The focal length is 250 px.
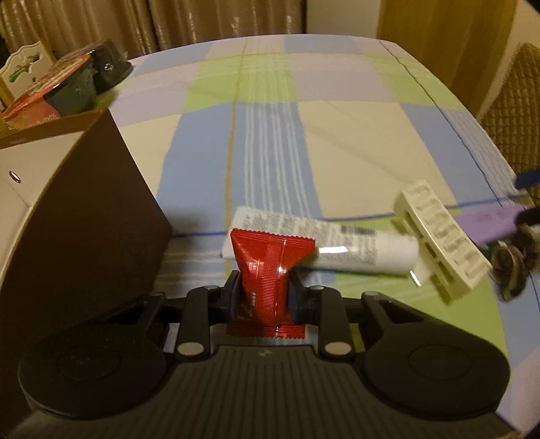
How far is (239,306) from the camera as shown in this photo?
5.32 inches

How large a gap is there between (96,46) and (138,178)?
404 millimetres

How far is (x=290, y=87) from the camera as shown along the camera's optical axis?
0.992 ft

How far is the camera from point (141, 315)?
7.2 centimetres

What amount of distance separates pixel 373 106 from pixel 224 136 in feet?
0.629

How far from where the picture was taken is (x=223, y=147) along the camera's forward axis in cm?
24.3

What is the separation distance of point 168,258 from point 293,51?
39.6 cm

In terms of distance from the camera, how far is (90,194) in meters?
0.100

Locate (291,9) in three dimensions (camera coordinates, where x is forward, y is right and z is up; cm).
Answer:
(97.3, 13.6, 107.5)

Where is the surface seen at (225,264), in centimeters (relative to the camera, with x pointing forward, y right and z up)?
(17.8, -2.9, -3.5)

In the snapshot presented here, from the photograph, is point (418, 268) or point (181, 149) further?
point (181, 149)

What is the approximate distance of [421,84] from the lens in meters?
0.320

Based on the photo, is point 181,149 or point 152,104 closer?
point 181,149

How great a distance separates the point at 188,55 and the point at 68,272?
461 mm

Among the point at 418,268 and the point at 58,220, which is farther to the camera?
the point at 418,268

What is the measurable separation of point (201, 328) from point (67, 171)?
0.281 ft

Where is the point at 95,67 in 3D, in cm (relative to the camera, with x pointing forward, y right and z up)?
(30.8, -30.0, 26.3)

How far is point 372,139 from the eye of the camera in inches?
9.57

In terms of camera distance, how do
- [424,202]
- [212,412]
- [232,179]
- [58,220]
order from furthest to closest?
1. [232,179]
2. [424,202]
3. [58,220]
4. [212,412]

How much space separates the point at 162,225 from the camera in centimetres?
17.8

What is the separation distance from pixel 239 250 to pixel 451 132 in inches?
12.34

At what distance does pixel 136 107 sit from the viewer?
0.996 ft

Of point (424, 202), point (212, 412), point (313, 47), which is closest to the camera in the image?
point (212, 412)
